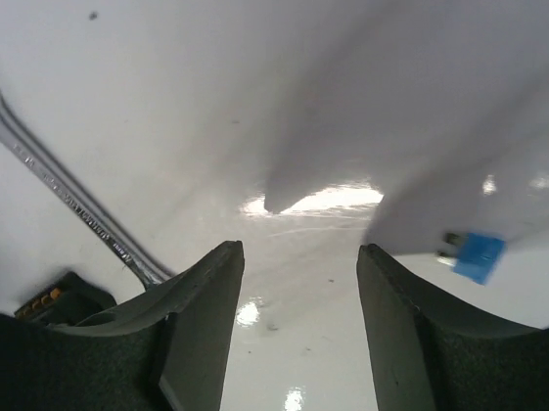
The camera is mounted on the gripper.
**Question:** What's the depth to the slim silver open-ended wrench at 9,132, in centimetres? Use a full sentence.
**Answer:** The z-distance from the camera to the slim silver open-ended wrench at 9,132 is 18.3 centimetres.

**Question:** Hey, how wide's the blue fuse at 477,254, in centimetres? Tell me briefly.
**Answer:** In reality, the blue fuse at 477,254 is 1.9 centimetres wide.

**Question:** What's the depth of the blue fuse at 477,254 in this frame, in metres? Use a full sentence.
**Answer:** Looking through the camera, the blue fuse at 477,254 is about 0.137 metres away.

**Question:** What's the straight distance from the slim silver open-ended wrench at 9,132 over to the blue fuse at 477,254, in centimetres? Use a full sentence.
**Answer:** The slim silver open-ended wrench at 9,132 and the blue fuse at 477,254 sit about 21.6 centimetres from each other.

